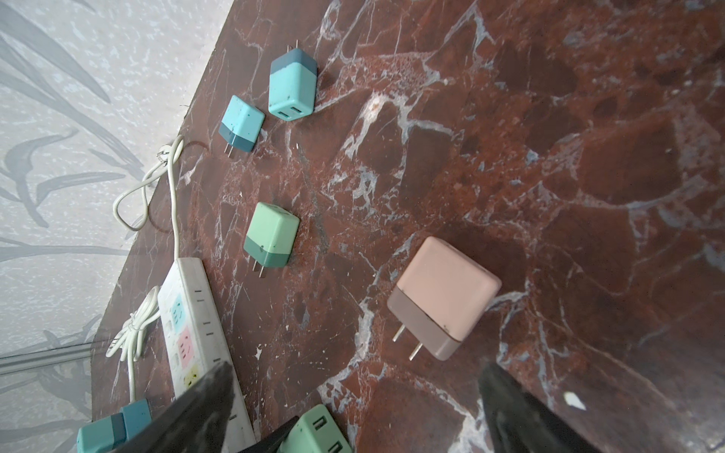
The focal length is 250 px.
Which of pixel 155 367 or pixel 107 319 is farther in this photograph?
pixel 107 319

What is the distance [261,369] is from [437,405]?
0.570ft

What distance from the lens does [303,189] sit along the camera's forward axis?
0.238 m

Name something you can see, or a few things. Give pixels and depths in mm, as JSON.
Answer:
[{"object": "pink plug", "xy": [443, 294], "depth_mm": 128}]

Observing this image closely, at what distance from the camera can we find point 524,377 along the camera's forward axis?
4.98 inches

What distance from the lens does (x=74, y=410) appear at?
670 millimetres

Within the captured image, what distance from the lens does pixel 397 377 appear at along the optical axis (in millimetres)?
166

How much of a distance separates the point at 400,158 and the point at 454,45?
0.074 metres

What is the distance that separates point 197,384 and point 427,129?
171mm

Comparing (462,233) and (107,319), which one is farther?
(107,319)

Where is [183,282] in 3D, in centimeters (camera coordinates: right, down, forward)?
(-20.4, 6.1, 30.9)

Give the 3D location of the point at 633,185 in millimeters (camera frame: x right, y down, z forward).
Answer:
(121, -17, 110)

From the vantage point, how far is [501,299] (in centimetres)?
13.5

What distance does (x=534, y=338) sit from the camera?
12.6 cm

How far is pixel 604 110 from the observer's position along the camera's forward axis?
0.118m

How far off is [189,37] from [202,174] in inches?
8.24

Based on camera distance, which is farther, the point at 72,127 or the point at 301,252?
the point at 72,127

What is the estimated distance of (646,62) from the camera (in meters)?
0.112
